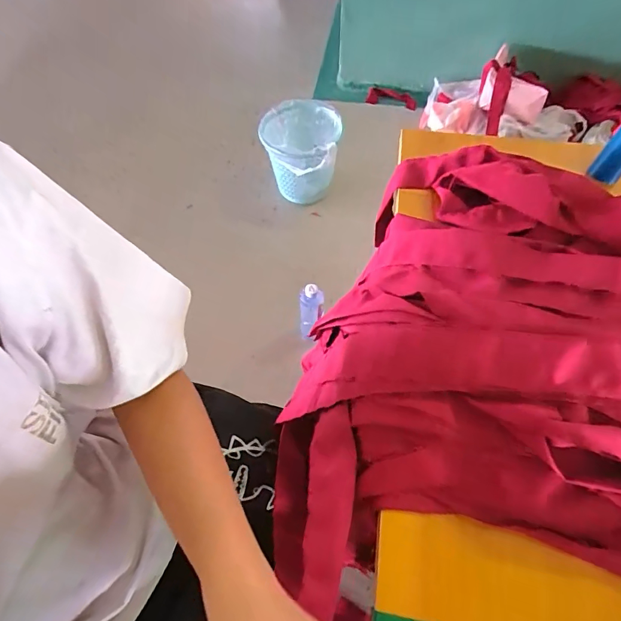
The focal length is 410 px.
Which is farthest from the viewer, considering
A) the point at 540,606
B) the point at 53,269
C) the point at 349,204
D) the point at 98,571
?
the point at 349,204

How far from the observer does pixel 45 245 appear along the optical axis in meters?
0.25

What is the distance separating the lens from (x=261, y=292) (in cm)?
133.4

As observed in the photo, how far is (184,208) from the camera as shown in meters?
1.46

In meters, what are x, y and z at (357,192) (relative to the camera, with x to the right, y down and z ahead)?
(0.167, -0.421, 1.466)

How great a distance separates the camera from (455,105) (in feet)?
4.98

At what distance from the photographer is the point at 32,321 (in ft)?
0.83

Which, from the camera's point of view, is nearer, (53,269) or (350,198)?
(53,269)

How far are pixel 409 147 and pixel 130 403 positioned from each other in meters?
0.52

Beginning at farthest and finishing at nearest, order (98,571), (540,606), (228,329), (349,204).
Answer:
(349,204)
(228,329)
(98,571)
(540,606)

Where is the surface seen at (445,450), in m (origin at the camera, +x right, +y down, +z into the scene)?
(0.107, 0.111, 0.327)

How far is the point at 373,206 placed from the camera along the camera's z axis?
139.8cm

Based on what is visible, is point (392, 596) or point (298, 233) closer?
point (392, 596)

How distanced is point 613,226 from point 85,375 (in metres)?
0.52

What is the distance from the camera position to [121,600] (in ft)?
1.39

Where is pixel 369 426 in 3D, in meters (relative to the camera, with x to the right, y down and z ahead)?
(0.052, 0.102, 0.361)

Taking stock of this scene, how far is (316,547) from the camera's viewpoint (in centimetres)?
31.4

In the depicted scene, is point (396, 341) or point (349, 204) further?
point (349, 204)

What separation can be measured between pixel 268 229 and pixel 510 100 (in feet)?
3.16

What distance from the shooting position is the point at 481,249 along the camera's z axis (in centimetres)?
41.7

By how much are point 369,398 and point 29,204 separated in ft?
0.95

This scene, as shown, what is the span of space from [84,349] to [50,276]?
0.204 ft

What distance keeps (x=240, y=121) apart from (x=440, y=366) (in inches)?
60.63
